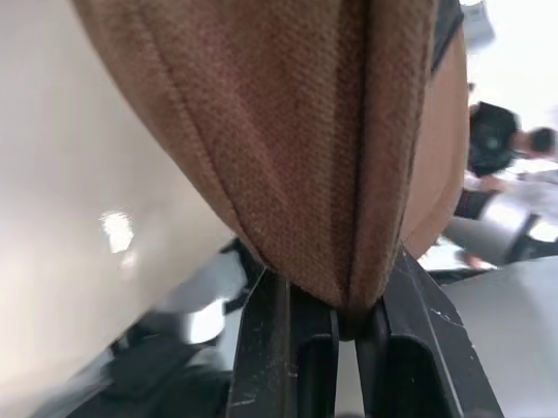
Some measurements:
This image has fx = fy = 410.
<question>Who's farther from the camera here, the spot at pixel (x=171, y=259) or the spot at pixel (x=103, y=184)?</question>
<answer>spot at pixel (x=171, y=259)</answer>
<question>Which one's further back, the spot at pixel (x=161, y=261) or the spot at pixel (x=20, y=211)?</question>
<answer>spot at pixel (x=161, y=261)</answer>
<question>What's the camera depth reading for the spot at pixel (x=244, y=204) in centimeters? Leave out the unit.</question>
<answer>6.0</answer>
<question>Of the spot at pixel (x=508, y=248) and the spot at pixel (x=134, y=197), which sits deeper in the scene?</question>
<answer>spot at pixel (x=508, y=248)</answer>
